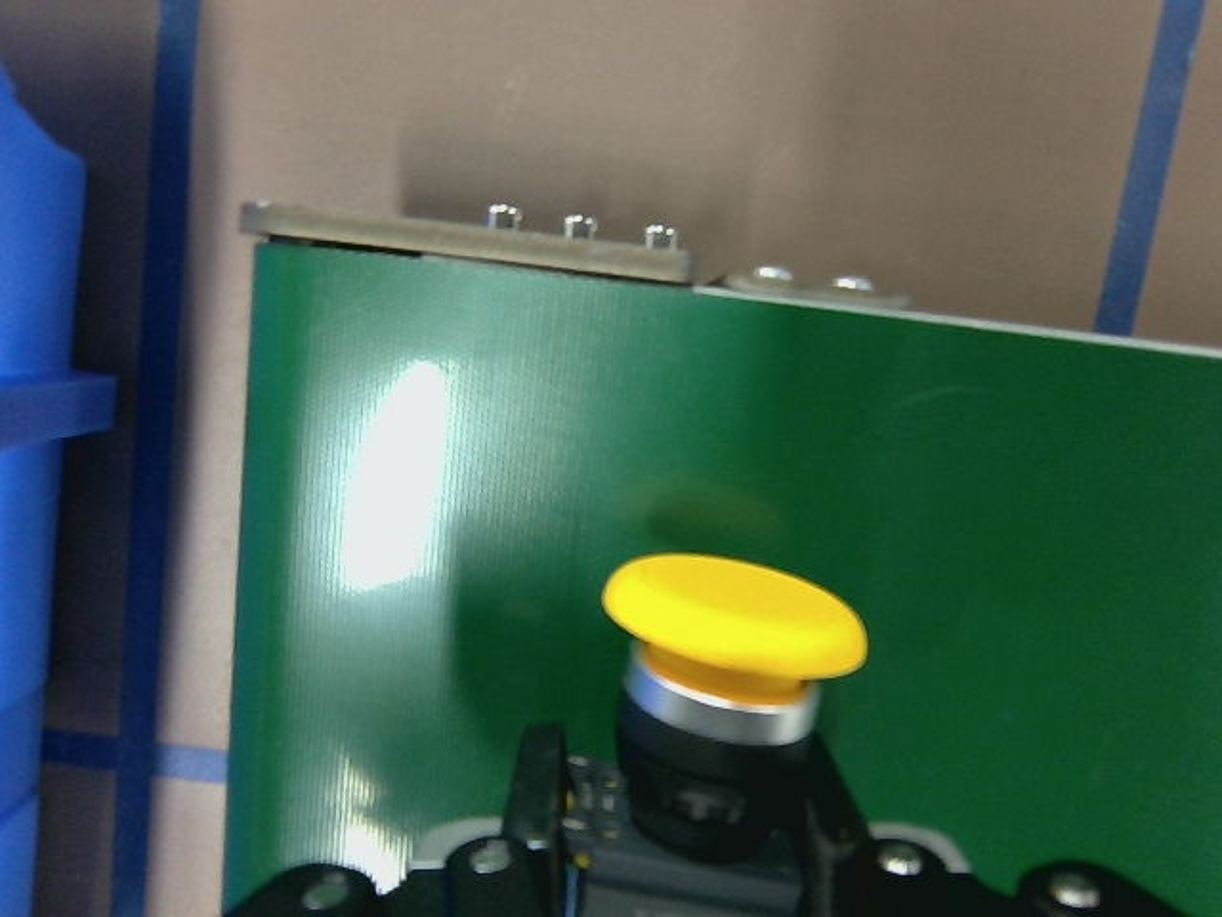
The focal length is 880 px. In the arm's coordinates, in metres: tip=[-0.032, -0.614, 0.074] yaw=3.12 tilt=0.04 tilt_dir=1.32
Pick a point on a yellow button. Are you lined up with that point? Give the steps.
Yellow button: at (749, 629)
Spot straight below the gripper: (684, 778)
Offset right in the picture ≈ 0.009 m
Offset up in the picture ≈ 0.033 m
Picture right, in the arm's axes = (cos(yaw), sin(yaw)) = (cos(3.12), sin(3.12)) = (-1.000, 0.022)
Picture up, in the arm's axes = (-sin(yaw), cos(yaw)) = (-0.022, -1.000)
Move = offset right · picture right + offset up · picture up = 0.009 · (-1.000, 0.022) + 0.033 · (-0.022, -1.000) = (-0.010, -0.033) m
New position = tip + move = (-0.032, -0.614) + (-0.010, -0.033) = (-0.042, -0.647) m
Distance to move = √((-0.010)² + (-0.033)²) = 0.034 m
Lined up (within 0.02 m)? 0.034 ≥ 0.02, so no
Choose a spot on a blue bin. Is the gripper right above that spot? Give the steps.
Blue bin: at (41, 172)
Spot straight below the gripper: (684, 778)
Offset right in the picture ≈ -0.136 m
Offset up in the picture ≈ 0.116 m
Picture right, in the arm's axes = (cos(yaw), sin(yaw)) = (cos(3.12), sin(3.12)) = (-1.000, 0.022)
Picture up, in the arm's axes = (-sin(yaw), cos(yaw)) = (-0.022, -1.000)
Move = offset right · picture right + offset up · picture up = -0.136 · (-1.000, 0.022) + 0.116 · (-0.022, -1.000) = (0.133, -0.119) m
New position = tip + move = (-0.032, -0.614) + (0.133, -0.119) = (0.101, -0.733) m
Distance to move = √(0.133² + (-0.119)²) = 0.178 m
Lined up (within 0.02 m)? 0.178 ≥ 0.02, so no
